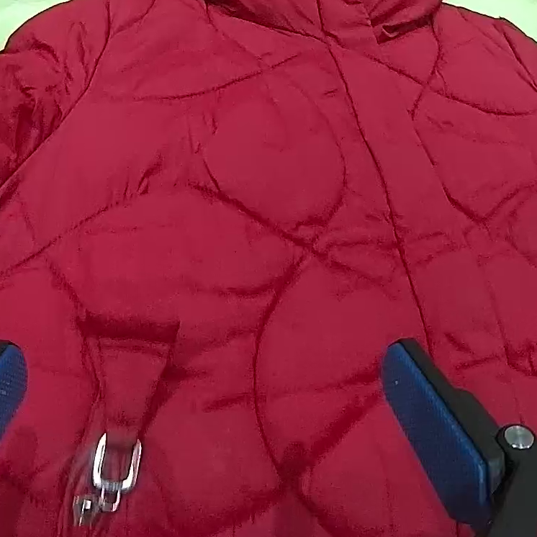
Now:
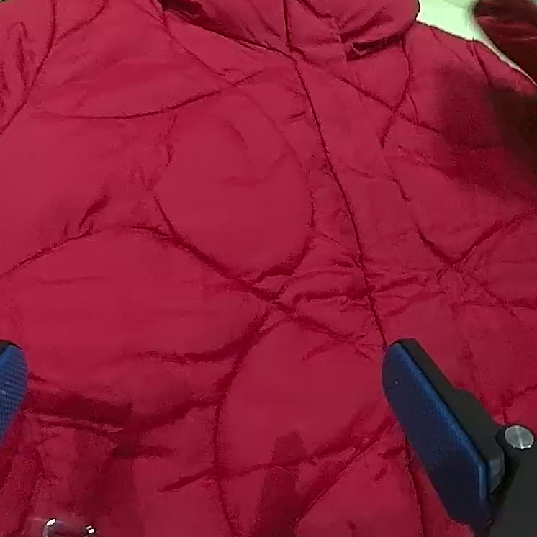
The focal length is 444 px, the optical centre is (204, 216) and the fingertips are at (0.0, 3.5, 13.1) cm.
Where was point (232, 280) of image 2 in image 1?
[271, 229]
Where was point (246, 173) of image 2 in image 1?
[284, 140]
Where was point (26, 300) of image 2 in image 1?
[92, 247]
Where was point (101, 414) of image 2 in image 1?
[156, 336]
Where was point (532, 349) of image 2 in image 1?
out of view
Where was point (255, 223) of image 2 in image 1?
[292, 182]
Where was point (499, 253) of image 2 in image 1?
[525, 212]
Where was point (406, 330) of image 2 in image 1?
[431, 279]
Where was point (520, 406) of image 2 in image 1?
out of view
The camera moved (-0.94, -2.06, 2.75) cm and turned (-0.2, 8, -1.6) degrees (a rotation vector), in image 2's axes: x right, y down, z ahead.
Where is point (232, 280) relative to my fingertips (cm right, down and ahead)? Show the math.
Match in image 1: (271, 229)
Lens distortion: small
With the camera's turn undone = (271, 229) rotated by (0.2, -8, 1.6) degrees = (208, 228)
Disparity in y = 228 - 280 = -52 px
Pixels from centre = 228 - 216 = 12 px
Depth = (focal length * move down - pixels from centre * move ahead) / disparity = (444 * (-2.06) - 12 * 2.75) / (-52) = (-914.64 - 33) / (-52) = -947.64 / (-52) = 18.2 cm
Right of the camera = (x - centre x) * depth / focal length = (232 - 204) * 18.2 / 444 = 1.1 cm
Down from the camera = (y - centre y) * depth / focal length = (280 - 216) * 18.2 / 444 = 2.6 cm
Offset = (right, down, depth) - fingertips = (1.1, 2.6, 18.2) - (0.0, 3.5, 13.1) = (1.1, -0.9, 5.1) cm
Between the fingers? no
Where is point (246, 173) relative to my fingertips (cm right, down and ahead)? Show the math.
Match in image 1: (284, 140)
Lens distortion: small
With the camera's turn undone = (284, 140) rotated by (0.2, -8, 1.6) degrees = (223, 141)
Disparity in y = 141 - 173 = -32 px
Pixels from centre = 141 - 216 = -75 px
Depth = (focal length * move down - pixels from centre * move ahead) / disparity = (444 * (-2.06) - (-75) * 2.75) / (-32) = (-914.64 - (-206.25)) / (-32) = -708.39 / (-32) = 22.1 cm
Right of the camera = (x - centre x) * depth / focal length = (246 - 204) * 22.1 / 444 = 2.1 cm
Down from the camera = (y - centre y) * depth / focal length = (173 - 216) * 22.1 / 444 = -2.1 cm
Offset = (right, down, depth) - fingertips = (2.1, -2.1, 22.1) - (0.0, 3.5, 13.1) = (2.1, -5.6, 9.0) cm
Between the fingers? no
